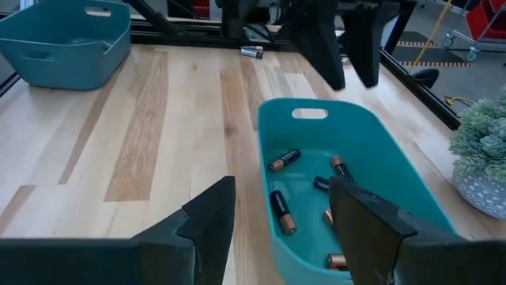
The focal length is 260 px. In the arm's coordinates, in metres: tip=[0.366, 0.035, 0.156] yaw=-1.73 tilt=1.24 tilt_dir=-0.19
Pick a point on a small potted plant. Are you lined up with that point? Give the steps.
Small potted plant: pixel (478, 138)
Spot straight below the gripper: below the image
Error right in the image: about 0.261 m
Error up in the image: about 0.164 m
Image right, in the arm's axes = (cos(yaw), sin(yaw)) = (cos(-1.73), sin(-1.73)) = (-0.159, -0.987)
Image up, in the arm's axes = (-sin(yaw), cos(yaw)) = (0.987, -0.159)
Move = error right * image right + error up * image up = 0.261 * (-0.159, -0.987) + 0.164 * (0.987, -0.159) = (0.120, -0.284) m
Goal = tip + move = (0.366, 0.035) + (0.120, -0.284) = (0.486, -0.249) m
Distance to move = sqrt(0.120^2 + (-0.284)^2) = 0.308 m
Lined up (within 0.02 m)? 0.308 >= 0.02, so no
